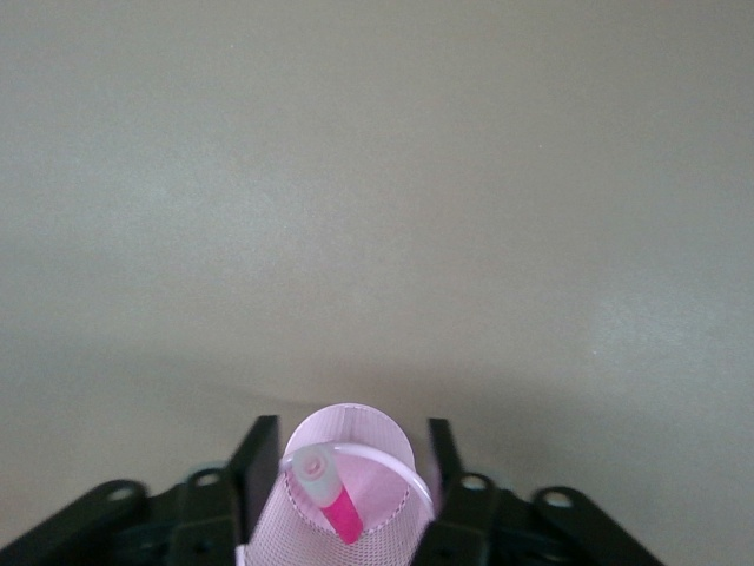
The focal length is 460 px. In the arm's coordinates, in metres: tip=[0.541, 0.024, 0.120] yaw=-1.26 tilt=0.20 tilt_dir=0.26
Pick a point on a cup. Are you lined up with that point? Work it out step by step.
Cup: pixel (383, 454)
Going straight down, the gripper lands at: (355, 444)
Gap right in the picture ≈ 0.012 m
Gap up in the picture ≈ -0.004 m
Picture right, in the arm's axes = (cos(yaw), sin(yaw)) = (cos(-1.26), sin(-1.26)) = (0.306, -0.952)
Picture up, in the arm's axes = (-sin(yaw), cos(yaw)) = (0.952, 0.306)
Move = gap right * picture right + gap up * picture up = 0.012 * (0.306, -0.952) + (-0.004) * (0.952, 0.306) = (0.000, -0.013) m
Target = tip + move = (0.541, 0.024) + (0.000, -0.013) = (0.541, 0.011) m
Distance to move = sqrt(0.000^2 + (-0.013)^2) = 0.013 m
Lined up (within 0.02 m)? 0.013 < 0.02, so yes
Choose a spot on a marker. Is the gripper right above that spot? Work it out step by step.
Marker: pixel (336, 507)
Going straight down, the gripper lands at: (355, 444)
Gap right in the picture ≈ -0.009 m
Gap up in the picture ≈ -0.033 m
Picture right, in the arm's axes = (cos(yaw), sin(yaw)) = (cos(-1.26), sin(-1.26)) = (0.306, -0.952)
Picture up, in the arm's axes = (-sin(yaw), cos(yaw)) = (0.952, 0.306)
Move = gap right * picture right + gap up * picture up = -0.009 * (0.306, -0.952) + (-0.033) * (0.952, 0.306) = (-0.034, -0.002) m
Target = tip + move = (0.541, 0.024) + (-0.034, -0.002) = (0.507, 0.022) m
Distance to move = sqrt((-0.034)^2 + (-0.002)^2) = 0.034 m
Lined up (within 0.02 m)? 0.034 >= 0.02, so no
